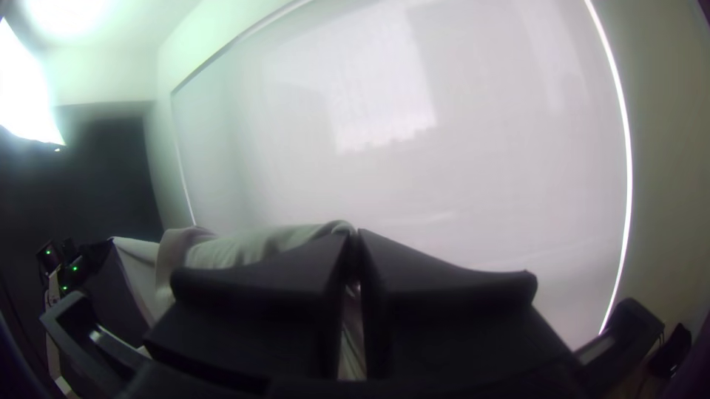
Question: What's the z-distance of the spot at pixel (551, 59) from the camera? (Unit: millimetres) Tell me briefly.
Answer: Depth: 493mm.

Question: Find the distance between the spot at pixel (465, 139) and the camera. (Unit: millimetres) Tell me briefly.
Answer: About 630mm from the camera.

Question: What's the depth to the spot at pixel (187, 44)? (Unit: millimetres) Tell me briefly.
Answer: 1022mm, roughly.

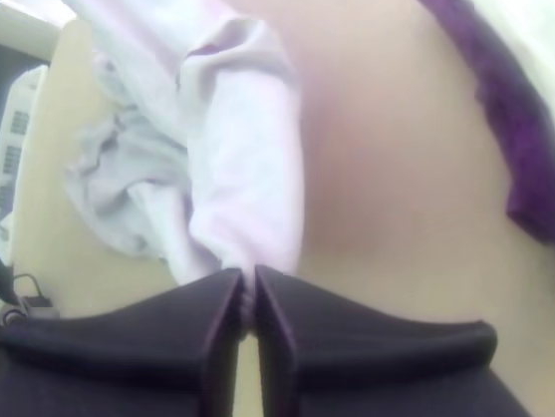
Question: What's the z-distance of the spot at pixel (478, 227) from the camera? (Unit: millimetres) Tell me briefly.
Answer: Depth: 248mm.

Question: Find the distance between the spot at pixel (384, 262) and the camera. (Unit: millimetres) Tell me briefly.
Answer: About 285mm from the camera.

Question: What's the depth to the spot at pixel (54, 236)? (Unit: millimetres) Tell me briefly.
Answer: 569mm, roughly.

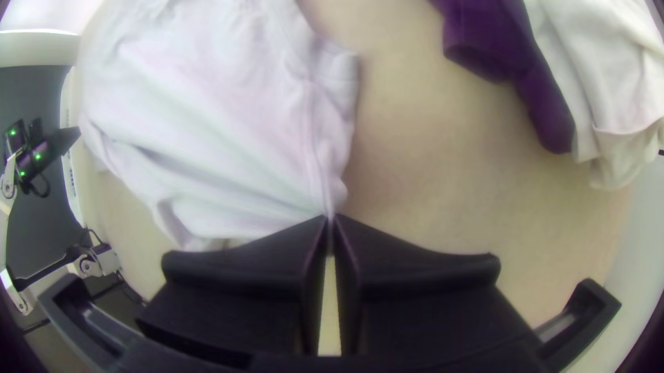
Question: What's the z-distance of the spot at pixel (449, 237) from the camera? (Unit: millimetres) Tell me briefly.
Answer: Depth: 164mm.

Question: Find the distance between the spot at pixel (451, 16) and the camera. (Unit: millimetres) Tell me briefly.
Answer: About 120mm from the camera.

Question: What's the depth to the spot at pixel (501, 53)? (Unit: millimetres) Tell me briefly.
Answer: 106mm, roughly.

